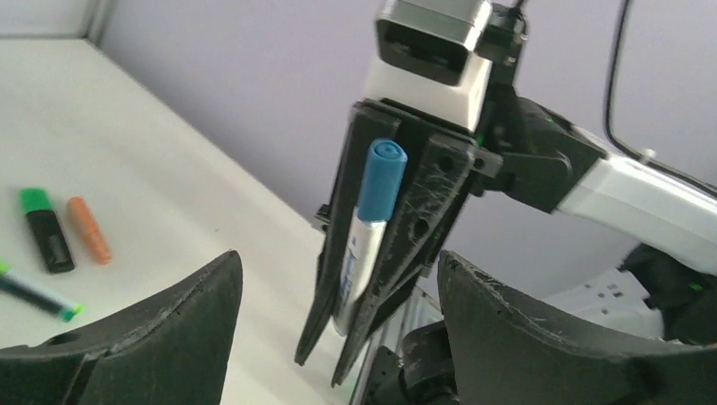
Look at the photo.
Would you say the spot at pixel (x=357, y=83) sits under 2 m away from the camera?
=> yep
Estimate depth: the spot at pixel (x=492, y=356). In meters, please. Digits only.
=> 0.095
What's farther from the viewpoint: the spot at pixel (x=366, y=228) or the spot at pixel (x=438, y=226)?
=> spot at pixel (x=438, y=226)
